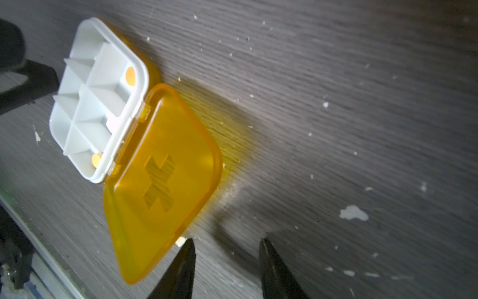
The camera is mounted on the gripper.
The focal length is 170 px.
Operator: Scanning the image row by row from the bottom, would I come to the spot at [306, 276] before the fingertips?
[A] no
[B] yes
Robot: B
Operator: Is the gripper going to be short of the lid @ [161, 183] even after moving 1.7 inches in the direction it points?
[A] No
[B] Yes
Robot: A
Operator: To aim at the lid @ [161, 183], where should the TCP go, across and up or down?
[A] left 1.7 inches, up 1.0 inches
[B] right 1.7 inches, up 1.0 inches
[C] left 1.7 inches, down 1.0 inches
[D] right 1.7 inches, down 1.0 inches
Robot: A
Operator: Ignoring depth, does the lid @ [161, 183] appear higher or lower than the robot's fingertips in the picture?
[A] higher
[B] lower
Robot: A
